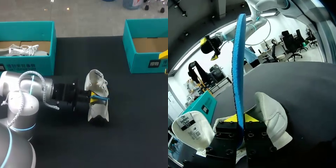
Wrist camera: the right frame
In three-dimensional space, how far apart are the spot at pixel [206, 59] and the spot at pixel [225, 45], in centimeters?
About 103 centimeters, straight-line.

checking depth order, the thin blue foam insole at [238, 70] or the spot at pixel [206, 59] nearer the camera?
That's the thin blue foam insole at [238, 70].

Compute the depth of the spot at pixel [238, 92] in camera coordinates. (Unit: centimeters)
Around 8 centimeters.

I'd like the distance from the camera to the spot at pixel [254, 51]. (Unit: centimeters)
I'd say 308 centimeters.

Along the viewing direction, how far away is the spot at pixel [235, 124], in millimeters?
Looks like 78 millimeters.

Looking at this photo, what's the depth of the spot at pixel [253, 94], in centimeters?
Depth: 38 centimeters.

